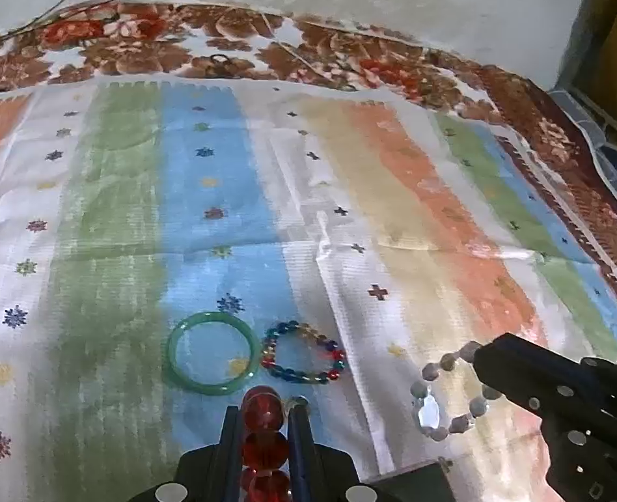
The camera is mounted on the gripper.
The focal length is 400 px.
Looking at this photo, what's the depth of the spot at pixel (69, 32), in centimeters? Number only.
65.9
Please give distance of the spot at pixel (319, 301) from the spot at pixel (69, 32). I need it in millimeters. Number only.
795
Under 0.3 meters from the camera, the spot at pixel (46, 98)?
No
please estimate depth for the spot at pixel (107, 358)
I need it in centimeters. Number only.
26.9
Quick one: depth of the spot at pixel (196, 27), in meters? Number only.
0.762
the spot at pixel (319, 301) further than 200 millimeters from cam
Yes
